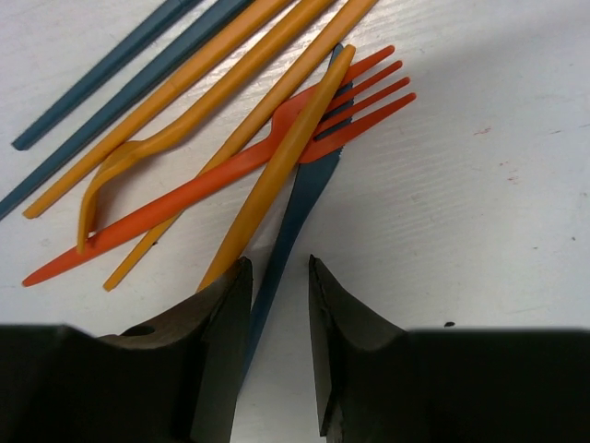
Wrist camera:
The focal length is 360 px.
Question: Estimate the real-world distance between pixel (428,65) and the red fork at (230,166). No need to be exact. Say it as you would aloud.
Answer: seventy-six millimetres

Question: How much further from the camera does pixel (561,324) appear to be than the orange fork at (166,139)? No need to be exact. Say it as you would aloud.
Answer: twenty-five millimetres

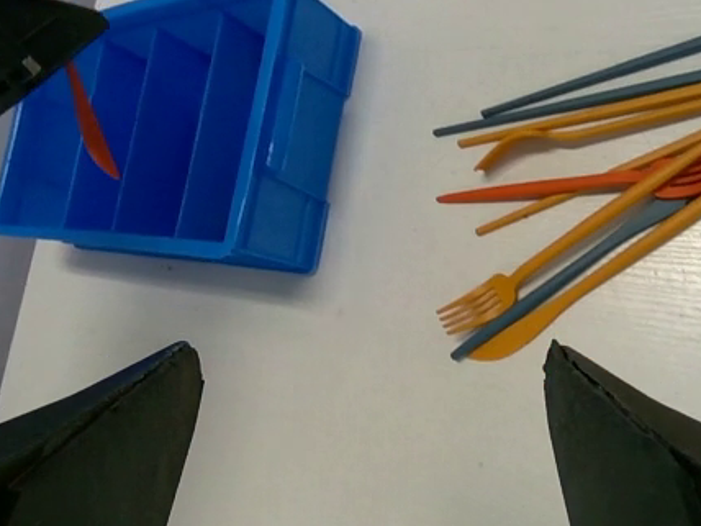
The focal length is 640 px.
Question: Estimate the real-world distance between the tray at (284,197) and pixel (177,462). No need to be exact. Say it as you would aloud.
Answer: three hundred ten millimetres

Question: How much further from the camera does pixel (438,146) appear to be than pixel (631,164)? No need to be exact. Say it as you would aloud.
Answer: eighty-seven millimetres

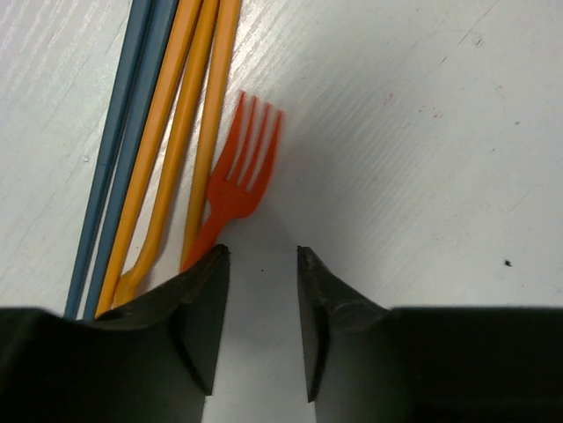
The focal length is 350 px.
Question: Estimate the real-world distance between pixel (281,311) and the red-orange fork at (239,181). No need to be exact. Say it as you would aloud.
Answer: sixty-four millimetres

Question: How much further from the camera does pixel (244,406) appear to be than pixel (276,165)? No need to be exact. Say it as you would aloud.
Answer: thirty-five millimetres

